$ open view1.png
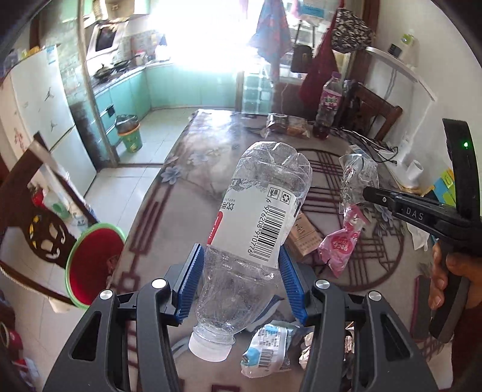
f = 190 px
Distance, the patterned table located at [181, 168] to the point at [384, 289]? 54.9 centimetres
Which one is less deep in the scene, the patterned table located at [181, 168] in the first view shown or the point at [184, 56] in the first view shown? the patterned table located at [181, 168] in the first view shown
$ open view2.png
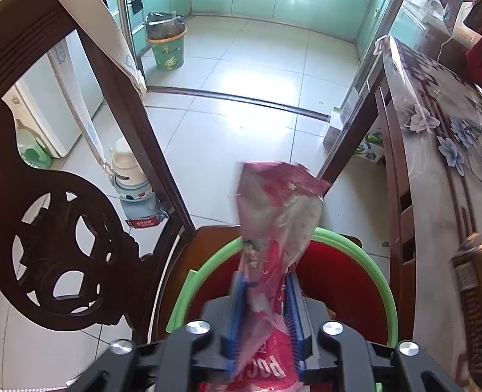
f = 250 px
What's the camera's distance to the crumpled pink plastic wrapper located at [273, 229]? 10.1 centimetres
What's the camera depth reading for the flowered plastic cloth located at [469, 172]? 24.1 centimetres
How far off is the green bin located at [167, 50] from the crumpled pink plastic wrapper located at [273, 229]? 168.2 centimetres
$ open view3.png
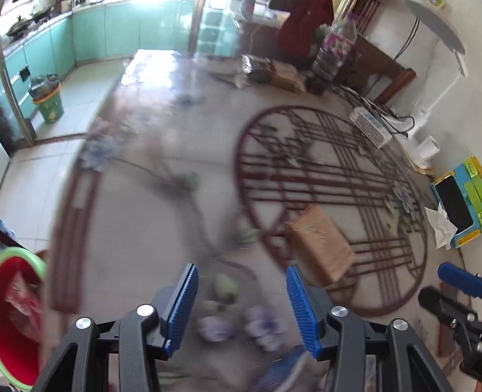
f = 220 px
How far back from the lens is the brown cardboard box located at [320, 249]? 23.1 centimetres
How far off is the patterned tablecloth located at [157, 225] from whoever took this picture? 22.5 centimetres
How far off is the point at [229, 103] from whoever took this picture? 37.8 centimetres
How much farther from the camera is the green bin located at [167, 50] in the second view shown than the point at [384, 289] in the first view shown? 111.8 centimetres
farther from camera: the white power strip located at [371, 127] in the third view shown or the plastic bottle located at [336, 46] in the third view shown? the white power strip
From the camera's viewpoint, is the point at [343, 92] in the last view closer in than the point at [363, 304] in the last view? no
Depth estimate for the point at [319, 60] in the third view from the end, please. 72.0 centimetres
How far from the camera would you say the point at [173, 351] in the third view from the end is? 19.9 centimetres
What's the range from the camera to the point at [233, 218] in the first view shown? 11.7 centimetres
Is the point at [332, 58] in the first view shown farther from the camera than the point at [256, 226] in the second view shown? yes
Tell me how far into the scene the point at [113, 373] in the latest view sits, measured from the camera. 12.8 centimetres
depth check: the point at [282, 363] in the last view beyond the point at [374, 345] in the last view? yes
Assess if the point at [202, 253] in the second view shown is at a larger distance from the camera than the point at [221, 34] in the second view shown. no
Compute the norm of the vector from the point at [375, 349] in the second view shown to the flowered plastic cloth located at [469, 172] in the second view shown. 33.7 centimetres
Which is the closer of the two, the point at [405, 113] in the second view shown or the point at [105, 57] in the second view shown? the point at [105, 57] in the second view shown
